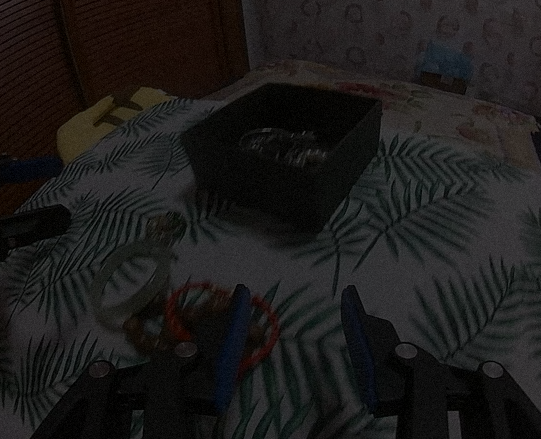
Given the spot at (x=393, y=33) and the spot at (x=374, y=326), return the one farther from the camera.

the spot at (x=393, y=33)

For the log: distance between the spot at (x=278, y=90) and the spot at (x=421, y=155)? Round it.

roughly 16 centimeters

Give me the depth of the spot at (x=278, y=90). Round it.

roughly 29 centimeters

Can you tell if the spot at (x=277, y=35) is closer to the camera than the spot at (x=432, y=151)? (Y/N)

N

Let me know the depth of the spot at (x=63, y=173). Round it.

roughly 36 centimeters

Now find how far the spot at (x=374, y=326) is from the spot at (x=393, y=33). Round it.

roughly 209 centimeters

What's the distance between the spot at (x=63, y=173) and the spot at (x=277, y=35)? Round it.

roughly 213 centimeters

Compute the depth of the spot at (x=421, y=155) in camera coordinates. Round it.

roughly 26 centimeters

